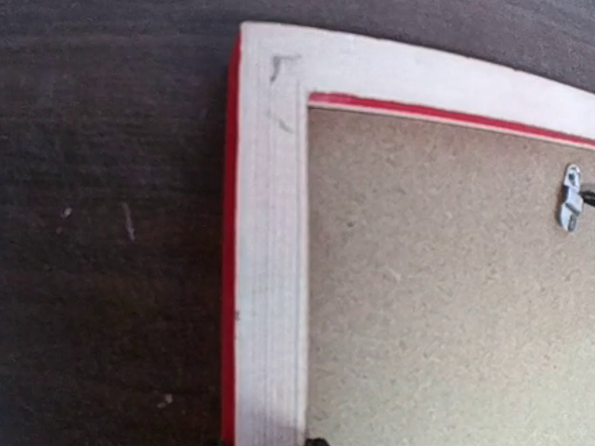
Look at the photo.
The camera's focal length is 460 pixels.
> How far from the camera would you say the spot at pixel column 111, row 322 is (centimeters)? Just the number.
10
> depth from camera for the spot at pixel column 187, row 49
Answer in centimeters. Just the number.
11
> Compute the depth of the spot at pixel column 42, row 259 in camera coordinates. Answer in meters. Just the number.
0.09
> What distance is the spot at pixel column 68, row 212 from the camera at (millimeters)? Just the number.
98
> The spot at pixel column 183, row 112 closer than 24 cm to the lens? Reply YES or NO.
YES
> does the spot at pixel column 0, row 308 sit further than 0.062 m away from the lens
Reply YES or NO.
YES
